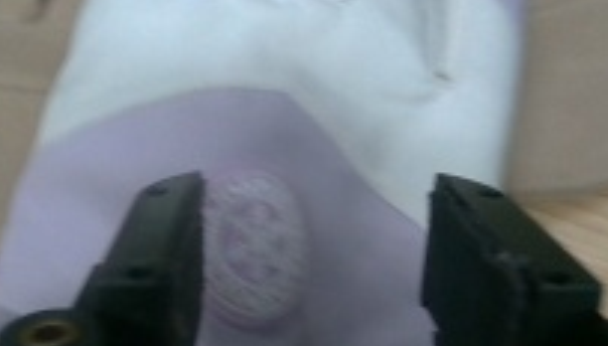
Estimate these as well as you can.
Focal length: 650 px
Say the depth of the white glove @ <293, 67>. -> The white glove @ <293, 67> sits about 0.152 metres away.
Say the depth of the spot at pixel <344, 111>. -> The spot at pixel <344, 111> sits about 0.147 metres away.
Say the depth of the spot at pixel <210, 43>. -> The spot at pixel <210, 43> sits about 0.148 metres away.
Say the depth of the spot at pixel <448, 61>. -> The spot at pixel <448, 61> sits about 0.165 metres away.
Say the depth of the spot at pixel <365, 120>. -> The spot at pixel <365, 120> sits about 0.148 metres away.
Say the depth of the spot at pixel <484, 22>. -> The spot at pixel <484, 22> sits about 0.172 metres away.
